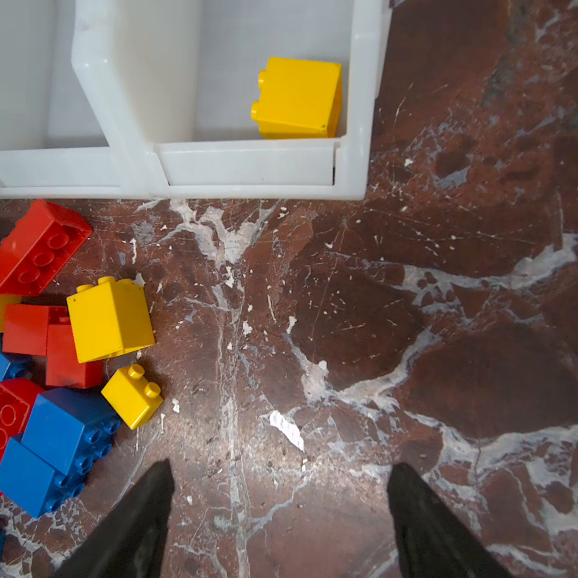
Prompt: With pixel x increasing to the right, is the yellow lego at pixel x=109, y=314's x-coordinate minus the image centre's x positive or negative?
Response: Negative.

Prompt: In a selfie-style mirrored version of this photo, is the blue brick at pixel x=73, y=422 on the right side?
Response: Yes.

Prompt: As seen from the camera, a string stretched from the small yellow brick at pixel x=131, y=394 to the gripper would run in which direction, right or left?
Response: Right.

